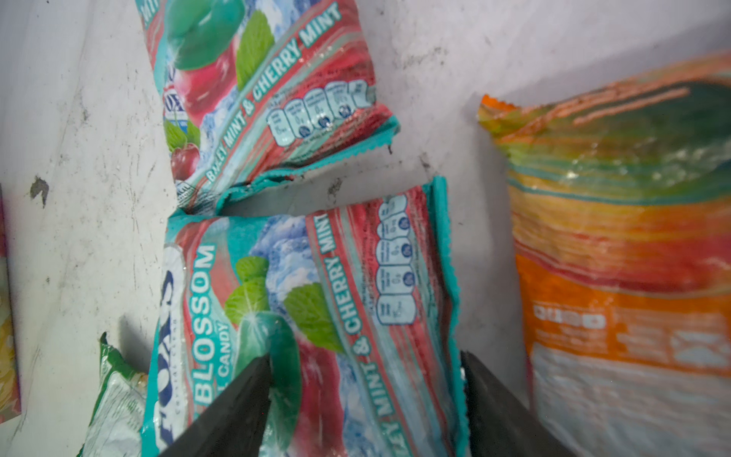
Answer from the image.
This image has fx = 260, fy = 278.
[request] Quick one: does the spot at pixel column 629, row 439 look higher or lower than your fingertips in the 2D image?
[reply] lower
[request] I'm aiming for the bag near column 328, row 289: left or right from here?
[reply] left
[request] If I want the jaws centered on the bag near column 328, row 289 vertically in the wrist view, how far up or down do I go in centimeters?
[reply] up by 3.0
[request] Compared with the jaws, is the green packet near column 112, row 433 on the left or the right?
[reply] left
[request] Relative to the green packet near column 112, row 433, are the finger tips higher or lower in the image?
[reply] higher
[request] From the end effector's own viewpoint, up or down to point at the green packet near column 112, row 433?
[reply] down
